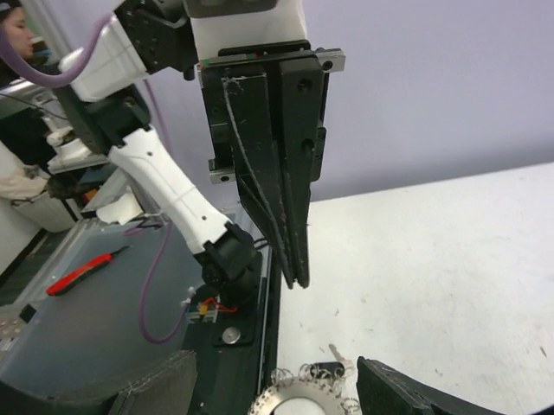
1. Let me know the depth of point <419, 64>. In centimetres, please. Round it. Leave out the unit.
64
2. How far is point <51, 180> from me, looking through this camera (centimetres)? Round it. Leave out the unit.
154
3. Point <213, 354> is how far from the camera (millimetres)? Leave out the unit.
523
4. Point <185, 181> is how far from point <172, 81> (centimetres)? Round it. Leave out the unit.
29
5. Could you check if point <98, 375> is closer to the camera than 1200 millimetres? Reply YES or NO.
YES
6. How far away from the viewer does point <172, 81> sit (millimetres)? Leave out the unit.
686
